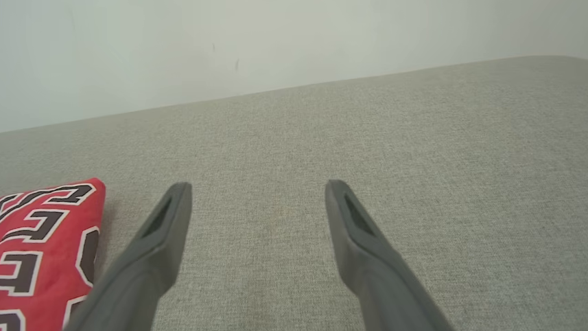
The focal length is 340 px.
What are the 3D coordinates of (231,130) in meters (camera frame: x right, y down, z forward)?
(-0.064, -0.037, 0.344)

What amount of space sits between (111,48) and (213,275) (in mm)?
559

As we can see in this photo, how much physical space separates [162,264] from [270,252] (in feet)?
0.419

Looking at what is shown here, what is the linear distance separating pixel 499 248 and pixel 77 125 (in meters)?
0.488

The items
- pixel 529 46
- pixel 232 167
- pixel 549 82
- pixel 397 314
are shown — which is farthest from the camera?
pixel 529 46

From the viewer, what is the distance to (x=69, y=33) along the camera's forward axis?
0.579 metres

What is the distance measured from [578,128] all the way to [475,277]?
7.25 inches

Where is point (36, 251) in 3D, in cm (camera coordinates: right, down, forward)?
(-14.8, 4.9, 18.0)

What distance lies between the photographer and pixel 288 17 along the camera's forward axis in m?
0.564

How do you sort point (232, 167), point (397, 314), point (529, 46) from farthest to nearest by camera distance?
point (529, 46) > point (232, 167) > point (397, 314)

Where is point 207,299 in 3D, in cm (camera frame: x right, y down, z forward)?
(-4.9, 7.5, 18.4)

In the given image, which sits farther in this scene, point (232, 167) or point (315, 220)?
point (232, 167)

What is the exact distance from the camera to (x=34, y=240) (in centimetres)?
18.5

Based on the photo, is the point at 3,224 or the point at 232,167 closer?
the point at 3,224

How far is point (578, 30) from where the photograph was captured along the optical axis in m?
0.562

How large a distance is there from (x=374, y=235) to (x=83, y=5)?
26.38 inches

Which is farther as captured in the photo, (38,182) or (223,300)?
(38,182)

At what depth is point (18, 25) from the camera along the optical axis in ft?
1.878

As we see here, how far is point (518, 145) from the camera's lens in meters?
0.260

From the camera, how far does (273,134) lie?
12.67 inches

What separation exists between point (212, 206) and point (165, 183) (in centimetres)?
5.9

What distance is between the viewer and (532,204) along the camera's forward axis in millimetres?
211

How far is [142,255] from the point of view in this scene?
7.8cm
